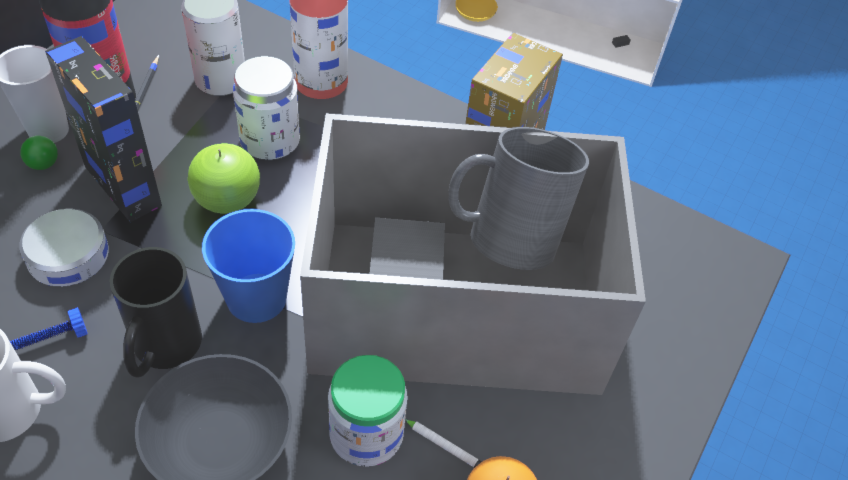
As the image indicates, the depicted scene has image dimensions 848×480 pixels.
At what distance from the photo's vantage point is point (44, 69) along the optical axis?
1.04 meters

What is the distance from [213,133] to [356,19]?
5.233ft

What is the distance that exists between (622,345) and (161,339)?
0.44 metres

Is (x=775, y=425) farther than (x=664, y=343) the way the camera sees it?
Yes

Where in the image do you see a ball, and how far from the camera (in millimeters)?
(39, 152), 1012 millimeters

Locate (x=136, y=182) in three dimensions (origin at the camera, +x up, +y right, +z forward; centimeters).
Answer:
(6.2, -31.2, 96.5)

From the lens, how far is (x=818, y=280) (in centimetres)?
211.8

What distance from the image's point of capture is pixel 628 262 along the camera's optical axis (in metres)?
0.81

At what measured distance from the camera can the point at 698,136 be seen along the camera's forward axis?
2394 millimetres

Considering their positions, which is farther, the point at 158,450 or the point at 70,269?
the point at 70,269

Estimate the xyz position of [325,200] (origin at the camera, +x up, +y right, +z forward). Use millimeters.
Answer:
(39, -97, 875)

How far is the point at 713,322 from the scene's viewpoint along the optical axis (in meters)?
0.97

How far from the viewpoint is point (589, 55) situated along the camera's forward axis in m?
2.56

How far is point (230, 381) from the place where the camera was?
2.847ft

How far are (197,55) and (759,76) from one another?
194.9 centimetres

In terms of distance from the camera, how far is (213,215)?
3.329 ft

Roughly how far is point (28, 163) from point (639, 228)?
71.1 cm

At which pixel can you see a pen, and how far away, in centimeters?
[444,443], 85.3 centimeters

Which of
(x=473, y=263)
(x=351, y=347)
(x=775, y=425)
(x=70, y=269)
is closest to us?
(x=351, y=347)
